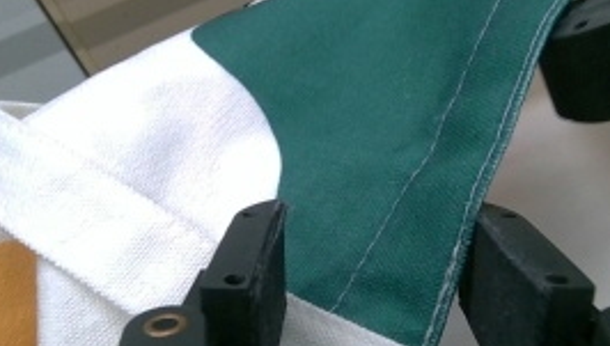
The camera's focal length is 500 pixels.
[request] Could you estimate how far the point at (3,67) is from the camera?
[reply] 127.6 centimeters
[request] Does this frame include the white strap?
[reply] yes
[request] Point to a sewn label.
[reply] not in the image
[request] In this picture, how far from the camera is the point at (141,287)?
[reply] 9.3 centimeters
